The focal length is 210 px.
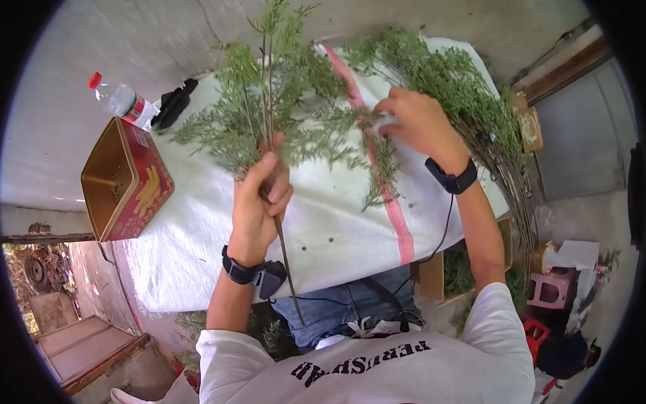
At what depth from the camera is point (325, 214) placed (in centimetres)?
34.9

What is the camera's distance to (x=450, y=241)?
0.378 m

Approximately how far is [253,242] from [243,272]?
5.3 centimetres

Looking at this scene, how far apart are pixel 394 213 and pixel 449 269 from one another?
66.7 centimetres

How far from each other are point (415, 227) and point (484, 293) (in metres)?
0.181

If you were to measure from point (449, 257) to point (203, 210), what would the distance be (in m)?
0.931

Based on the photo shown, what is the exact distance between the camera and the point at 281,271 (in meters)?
0.280

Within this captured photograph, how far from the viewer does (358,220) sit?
0.345 metres

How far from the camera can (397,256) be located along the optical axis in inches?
14.41

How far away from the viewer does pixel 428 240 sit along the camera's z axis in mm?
367

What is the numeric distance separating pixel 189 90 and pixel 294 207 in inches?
14.08

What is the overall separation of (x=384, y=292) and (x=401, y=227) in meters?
0.258

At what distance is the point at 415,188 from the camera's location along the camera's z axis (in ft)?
1.200

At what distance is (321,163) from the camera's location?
1.198ft

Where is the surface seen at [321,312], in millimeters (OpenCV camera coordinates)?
(-3, 304, 525)

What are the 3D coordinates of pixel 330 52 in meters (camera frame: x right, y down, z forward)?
(0.017, -0.313, 0.361)

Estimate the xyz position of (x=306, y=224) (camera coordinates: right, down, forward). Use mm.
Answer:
(-28, 38, 355)

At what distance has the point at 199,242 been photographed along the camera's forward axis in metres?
0.348
